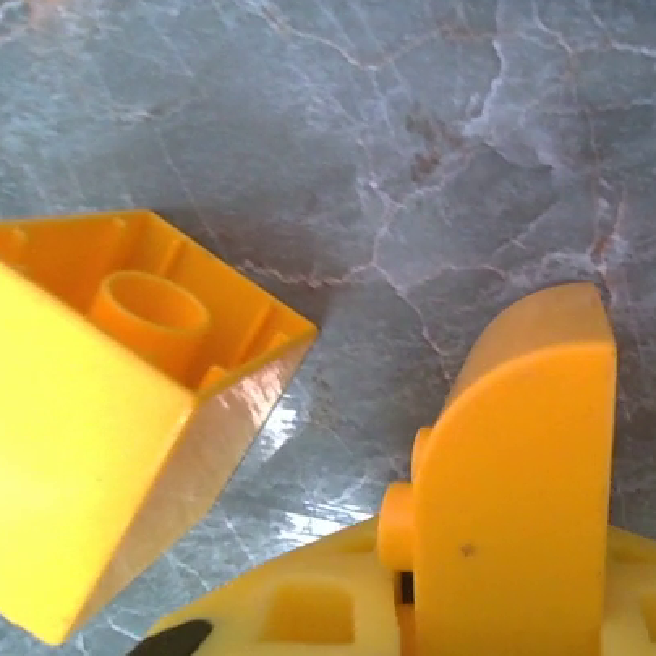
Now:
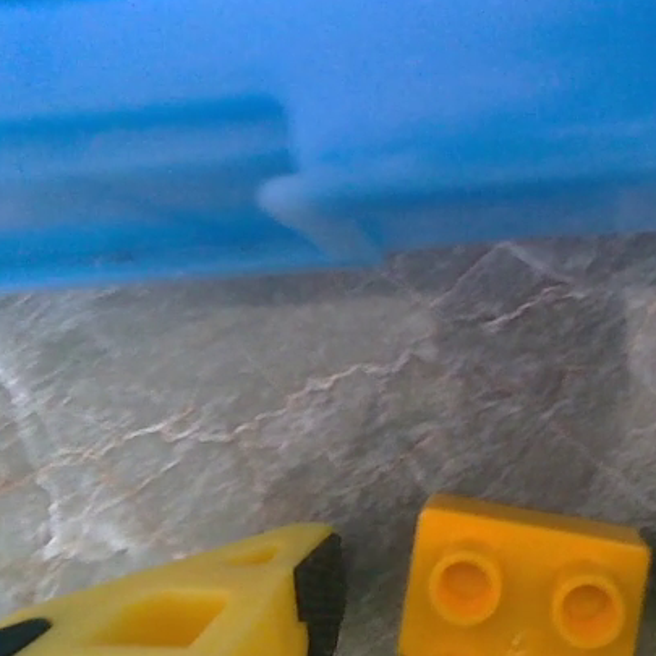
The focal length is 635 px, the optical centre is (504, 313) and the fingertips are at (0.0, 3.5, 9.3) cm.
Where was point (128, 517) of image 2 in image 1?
[570, 135]
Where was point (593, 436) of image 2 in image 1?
out of view
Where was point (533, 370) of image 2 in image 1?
out of view
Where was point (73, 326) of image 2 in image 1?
out of view
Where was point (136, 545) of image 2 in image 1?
[565, 167]
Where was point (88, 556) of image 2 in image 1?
[510, 154]
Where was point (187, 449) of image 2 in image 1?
out of view
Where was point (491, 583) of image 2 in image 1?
out of view
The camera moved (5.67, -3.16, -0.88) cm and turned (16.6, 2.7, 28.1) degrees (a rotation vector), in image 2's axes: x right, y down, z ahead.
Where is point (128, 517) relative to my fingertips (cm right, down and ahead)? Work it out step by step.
In image 1: (570, 135)
Lens distortion: small
Corrected for the turn = (570, 135) rotated by (-16.6, -2.7, -28.1) degrees = (494, 314)
Shift in x = 494 - 128 = 366 px
Pixels from centre = 494 - 504 = -10 px
Depth = (focal length × move right - pixels from centre × move ahead) / shift = (635 × 5.67 - (-10) × (-0.88)) / 366 = (3600.45 - 8.8) / 366 = 3591.65 / 366 = 9.8 cm
Right of the camera = (x - centre x) × depth / focal length = (128 - 504) × 9.8 / 635 = -5.8 cm
Down from the camera = (y - centre y) × depth / focal length = (517 - 313) × 9.8 / 635 = 3.1 cm
Offset = (right, down, depth) - fingertips = (-5.8, 3.1, 9.8) - (0.0, 3.5, 9.3) = (-5.8, -0.4, 0.5) cm
Is that point where the fingertips would close? no
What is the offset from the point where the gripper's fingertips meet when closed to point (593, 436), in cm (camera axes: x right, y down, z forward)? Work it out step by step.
In image 1: out of view, so can't triangulate
Depth ≈ 9.4 cm
Right of the camera = (x - centre x) × depth / focal length = (593 - 504) × 9.4 / 635 = 1.3 cm
Down from the camera = (y - centre y) × depth / focal length = (436 - 313) × 9.4 / 635 = 1.8 cm
Offset = (right, down, depth) - fingertips = (1.3, 1.8, 9.4) - (0.0, 3.5, 9.3) = (1.3, -1.7, 0.1) cm
Is that point where the fingertips would close? maybe
